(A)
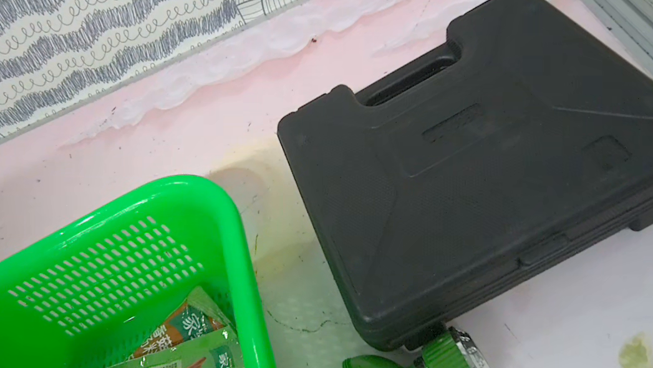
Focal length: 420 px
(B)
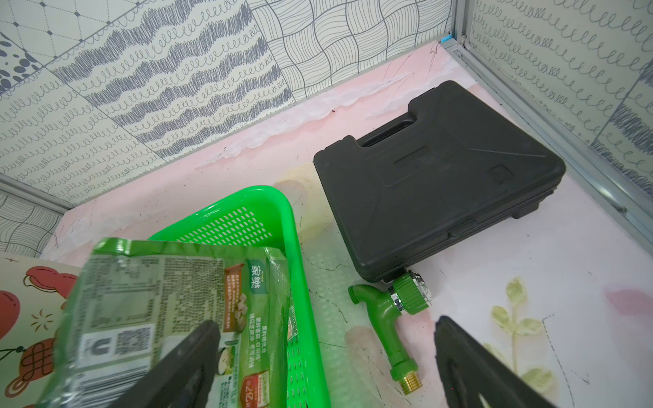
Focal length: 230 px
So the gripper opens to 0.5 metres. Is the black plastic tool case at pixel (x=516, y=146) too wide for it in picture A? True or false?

False

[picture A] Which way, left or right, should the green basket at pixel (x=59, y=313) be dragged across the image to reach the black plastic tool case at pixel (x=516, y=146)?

Right

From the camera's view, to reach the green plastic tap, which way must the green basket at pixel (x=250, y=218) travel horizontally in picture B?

Right

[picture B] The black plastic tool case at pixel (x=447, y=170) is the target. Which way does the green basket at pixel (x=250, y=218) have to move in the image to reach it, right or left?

Right

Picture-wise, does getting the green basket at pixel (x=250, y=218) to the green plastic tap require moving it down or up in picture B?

Down

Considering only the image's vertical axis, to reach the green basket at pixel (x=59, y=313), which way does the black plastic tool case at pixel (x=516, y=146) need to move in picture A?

Down

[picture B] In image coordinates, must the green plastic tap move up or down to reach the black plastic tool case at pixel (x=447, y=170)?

Up

